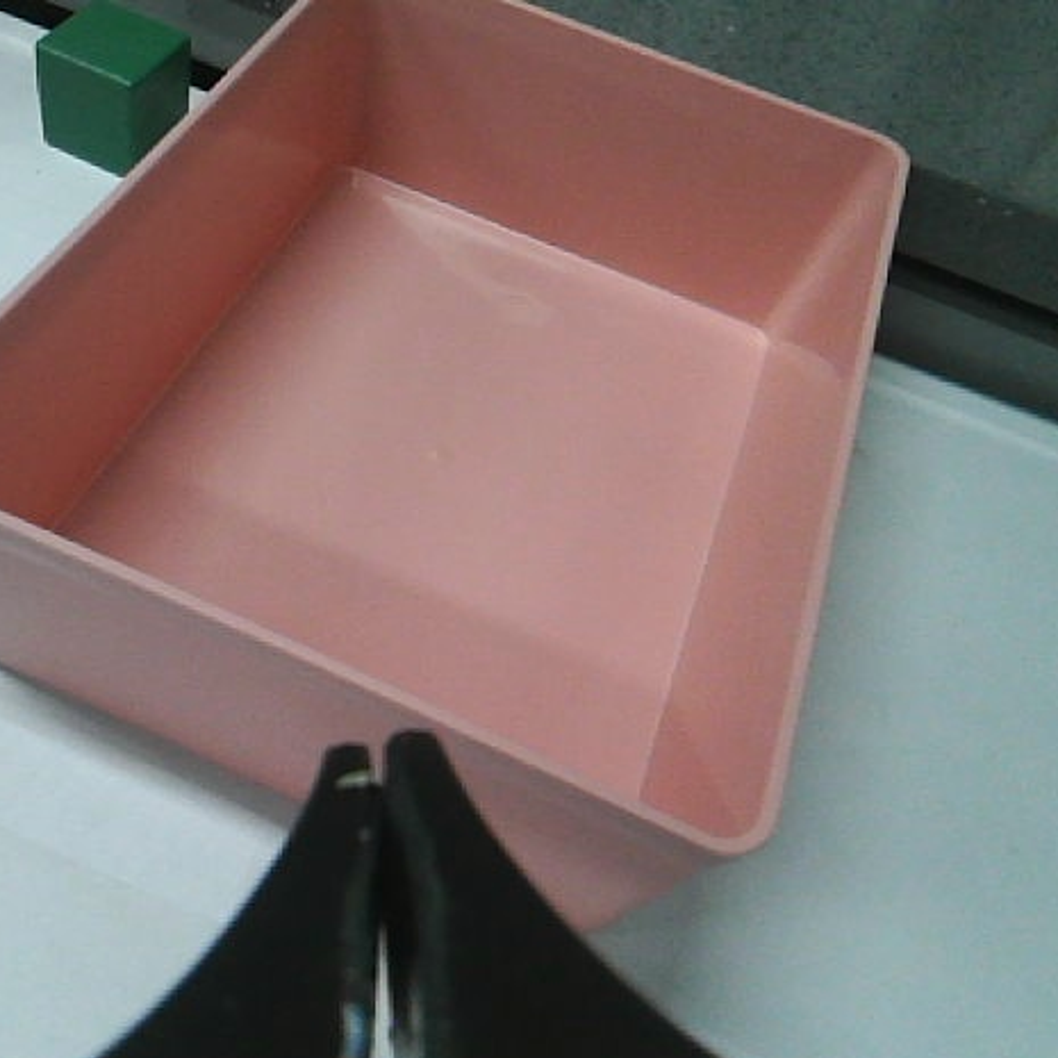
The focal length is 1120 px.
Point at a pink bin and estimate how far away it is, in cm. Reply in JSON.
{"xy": [424, 403], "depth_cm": 45.4}
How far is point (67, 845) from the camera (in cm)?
32.9
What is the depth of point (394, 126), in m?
0.512
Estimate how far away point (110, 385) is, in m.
0.389
